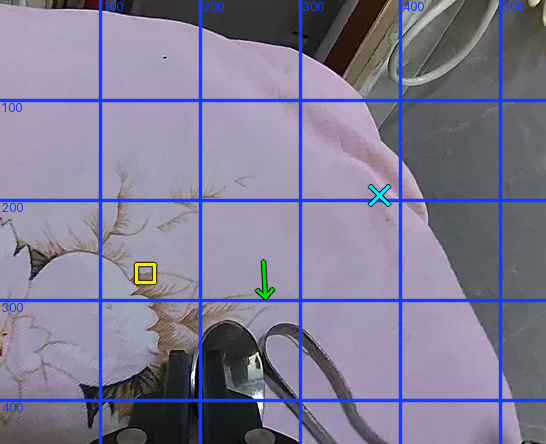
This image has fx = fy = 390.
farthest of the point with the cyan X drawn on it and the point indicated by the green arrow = point with the cyan X drawn on it
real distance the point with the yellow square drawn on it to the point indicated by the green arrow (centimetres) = 5
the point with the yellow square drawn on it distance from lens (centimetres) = 14
